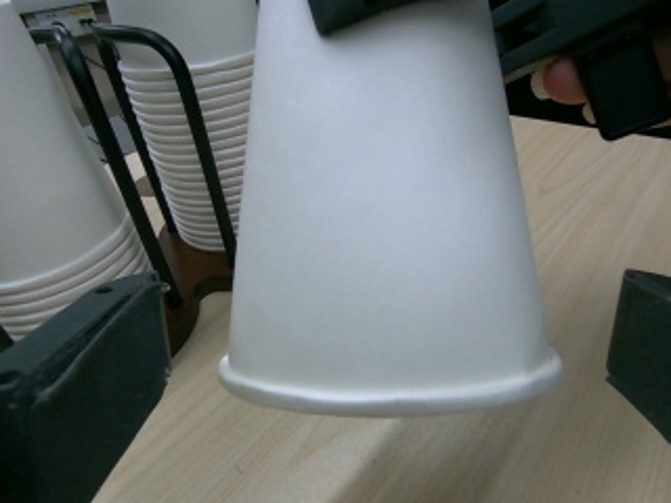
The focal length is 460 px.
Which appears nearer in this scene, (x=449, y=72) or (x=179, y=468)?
(x=449, y=72)

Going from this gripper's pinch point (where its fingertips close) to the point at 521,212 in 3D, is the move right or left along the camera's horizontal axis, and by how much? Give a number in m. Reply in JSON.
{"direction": "right", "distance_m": 0.019}

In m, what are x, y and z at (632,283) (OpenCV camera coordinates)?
(0.061, 0.007, 0.091)

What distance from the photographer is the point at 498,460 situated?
0.156 m

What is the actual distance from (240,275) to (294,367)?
0.85 inches

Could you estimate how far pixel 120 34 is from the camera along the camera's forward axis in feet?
0.609

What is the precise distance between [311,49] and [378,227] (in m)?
0.031

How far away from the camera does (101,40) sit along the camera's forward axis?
0.207 metres

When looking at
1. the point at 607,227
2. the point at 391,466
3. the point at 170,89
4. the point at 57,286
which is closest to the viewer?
the point at 391,466

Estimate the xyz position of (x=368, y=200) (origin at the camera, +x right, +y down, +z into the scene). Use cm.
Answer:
(0.5, -0.8, 7.1)

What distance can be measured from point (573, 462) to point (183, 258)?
0.206m

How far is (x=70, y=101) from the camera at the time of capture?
185 mm

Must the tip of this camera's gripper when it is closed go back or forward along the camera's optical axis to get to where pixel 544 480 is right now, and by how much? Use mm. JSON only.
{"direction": "forward", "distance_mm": 35}

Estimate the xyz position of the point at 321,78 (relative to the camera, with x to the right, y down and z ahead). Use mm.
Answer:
(-2, -28, 72)

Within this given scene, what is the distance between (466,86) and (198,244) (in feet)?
0.688

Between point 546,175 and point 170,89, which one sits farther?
point 546,175

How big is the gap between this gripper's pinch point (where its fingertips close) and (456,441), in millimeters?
85

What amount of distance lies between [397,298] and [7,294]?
0.171 m

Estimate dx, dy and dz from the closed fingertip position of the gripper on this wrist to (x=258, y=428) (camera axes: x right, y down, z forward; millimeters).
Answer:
(-43, 61, 63)

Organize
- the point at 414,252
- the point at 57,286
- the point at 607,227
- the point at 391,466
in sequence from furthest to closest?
1. the point at 607,227
2. the point at 57,286
3. the point at 391,466
4. the point at 414,252

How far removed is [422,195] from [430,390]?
0.097 feet

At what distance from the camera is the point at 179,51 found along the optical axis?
18.4cm

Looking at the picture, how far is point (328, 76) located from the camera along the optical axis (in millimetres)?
72

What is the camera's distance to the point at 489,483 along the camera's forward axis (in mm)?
150

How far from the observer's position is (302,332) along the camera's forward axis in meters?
0.073

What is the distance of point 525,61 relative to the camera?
118 millimetres

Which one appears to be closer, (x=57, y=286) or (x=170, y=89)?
(x=57, y=286)
